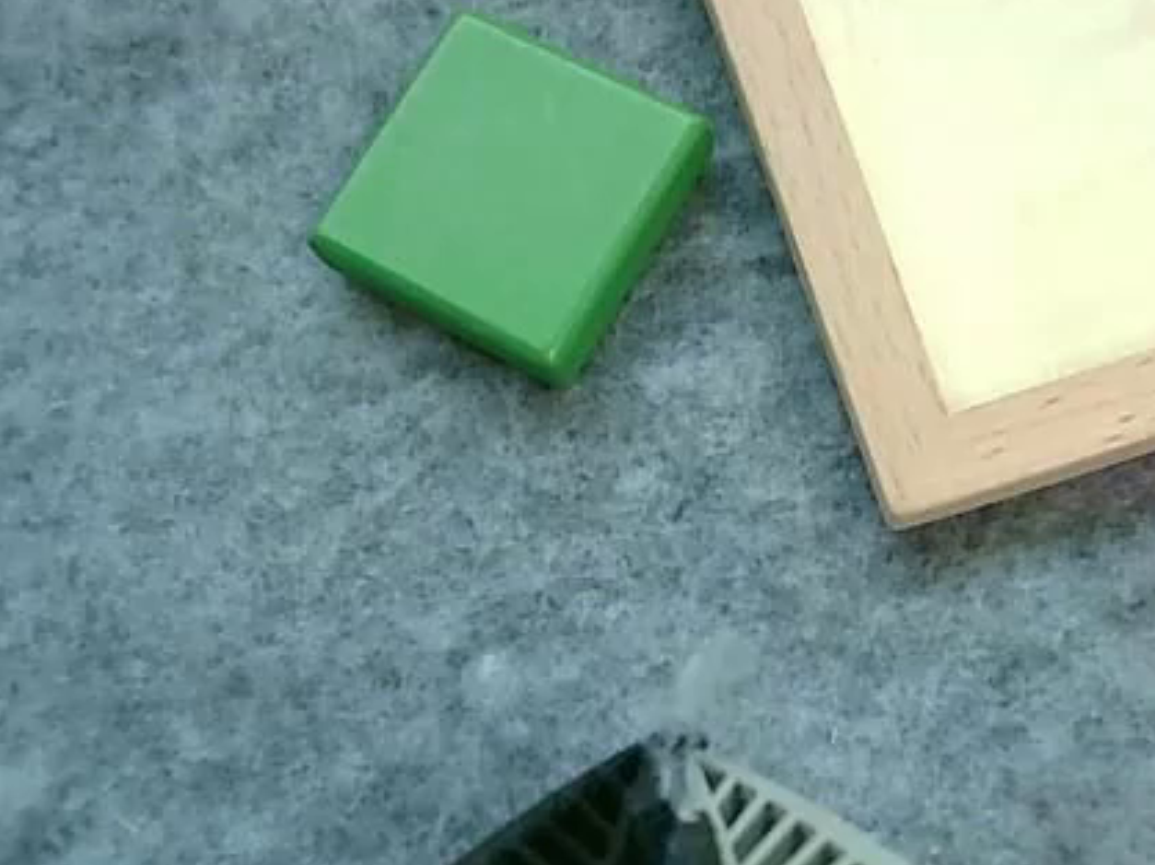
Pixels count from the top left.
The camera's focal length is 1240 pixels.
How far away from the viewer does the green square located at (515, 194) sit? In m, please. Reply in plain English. The camera sees the green square located at (515, 194) at a depth of 0.144 metres.
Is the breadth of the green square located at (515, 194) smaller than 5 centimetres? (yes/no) Yes
